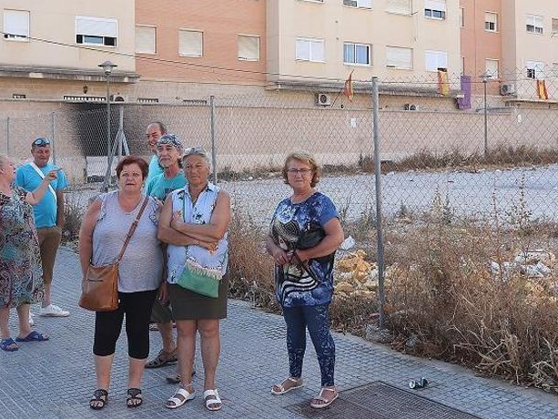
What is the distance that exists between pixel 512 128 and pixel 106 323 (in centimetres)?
3150

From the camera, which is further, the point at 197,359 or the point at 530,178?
the point at 530,178

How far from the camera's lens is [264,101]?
34696 millimetres

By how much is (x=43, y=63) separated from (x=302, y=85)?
12090 mm

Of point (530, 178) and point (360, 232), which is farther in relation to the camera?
point (530, 178)

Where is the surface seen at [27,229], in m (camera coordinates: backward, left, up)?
(-6.31, 2.12, -0.16)

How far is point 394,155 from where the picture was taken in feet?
91.5

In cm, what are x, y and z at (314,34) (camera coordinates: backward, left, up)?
(-3660, -172, 849)

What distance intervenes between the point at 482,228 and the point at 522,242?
37cm

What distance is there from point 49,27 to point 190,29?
656cm

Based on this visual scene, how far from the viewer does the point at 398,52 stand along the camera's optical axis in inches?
1564

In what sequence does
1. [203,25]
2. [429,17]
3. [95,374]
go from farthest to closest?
[429,17], [203,25], [95,374]

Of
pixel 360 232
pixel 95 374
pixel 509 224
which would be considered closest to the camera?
pixel 95 374

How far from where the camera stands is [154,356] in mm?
6106

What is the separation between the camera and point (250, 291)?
26.5 ft

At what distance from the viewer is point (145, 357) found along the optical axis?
499 centimetres

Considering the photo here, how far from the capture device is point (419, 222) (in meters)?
11.3

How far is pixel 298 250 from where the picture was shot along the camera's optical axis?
488 cm

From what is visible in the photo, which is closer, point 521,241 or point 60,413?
point 60,413

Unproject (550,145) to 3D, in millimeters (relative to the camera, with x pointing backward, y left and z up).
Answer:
(-29206, -10421, 2466)

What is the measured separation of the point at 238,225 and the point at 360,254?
1.49 m

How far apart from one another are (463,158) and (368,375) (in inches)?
761

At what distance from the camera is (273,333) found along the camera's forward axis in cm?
671
